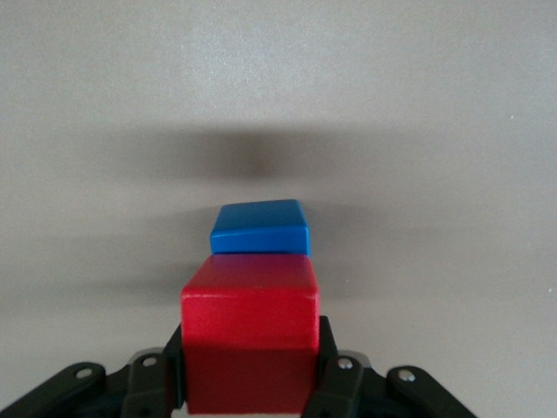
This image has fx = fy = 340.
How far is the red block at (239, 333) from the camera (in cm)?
12.5
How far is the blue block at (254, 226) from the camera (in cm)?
17.9
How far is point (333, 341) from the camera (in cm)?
13.1
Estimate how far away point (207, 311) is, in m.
0.122
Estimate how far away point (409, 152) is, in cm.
20.8
